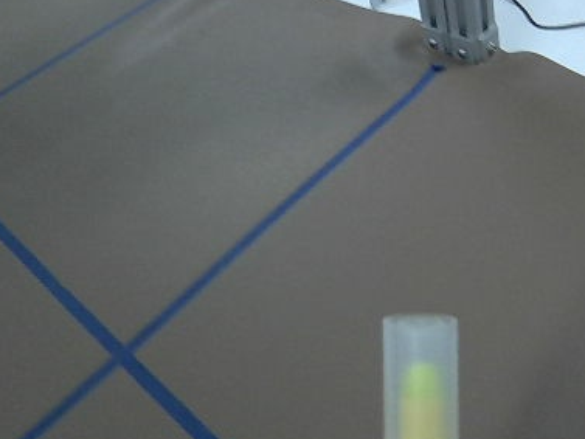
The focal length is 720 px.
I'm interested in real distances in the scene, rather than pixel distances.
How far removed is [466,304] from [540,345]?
0.203ft

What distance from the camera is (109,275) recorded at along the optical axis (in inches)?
25.25

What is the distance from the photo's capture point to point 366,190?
635 millimetres

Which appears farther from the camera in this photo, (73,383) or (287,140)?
(287,140)

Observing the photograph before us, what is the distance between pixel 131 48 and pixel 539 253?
58.3 cm

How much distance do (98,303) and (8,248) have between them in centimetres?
14.2

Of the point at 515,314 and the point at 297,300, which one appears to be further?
the point at 297,300

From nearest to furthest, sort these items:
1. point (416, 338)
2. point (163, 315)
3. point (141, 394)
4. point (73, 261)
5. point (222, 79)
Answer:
point (416, 338) → point (141, 394) → point (163, 315) → point (73, 261) → point (222, 79)

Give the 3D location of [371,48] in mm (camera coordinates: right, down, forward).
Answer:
(87, -189, 778)

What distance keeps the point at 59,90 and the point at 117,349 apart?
1.361ft

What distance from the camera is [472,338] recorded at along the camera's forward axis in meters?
0.47

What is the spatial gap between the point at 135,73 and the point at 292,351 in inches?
18.46

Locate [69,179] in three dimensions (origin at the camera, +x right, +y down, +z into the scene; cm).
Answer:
(-22.6, -4.2, 75.1)

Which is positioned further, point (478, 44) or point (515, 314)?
point (478, 44)

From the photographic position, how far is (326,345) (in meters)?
0.51

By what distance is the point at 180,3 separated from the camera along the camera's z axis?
898mm

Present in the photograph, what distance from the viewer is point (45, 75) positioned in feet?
2.89

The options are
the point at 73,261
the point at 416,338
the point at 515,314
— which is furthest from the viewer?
the point at 73,261

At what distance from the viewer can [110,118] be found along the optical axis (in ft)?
2.64

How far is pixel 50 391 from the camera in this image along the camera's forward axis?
0.55 m

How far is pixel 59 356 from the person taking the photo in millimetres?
575

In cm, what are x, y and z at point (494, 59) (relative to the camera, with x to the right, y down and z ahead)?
(19.0, -15.1, 65.3)

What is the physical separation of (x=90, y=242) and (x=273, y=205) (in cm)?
17.8
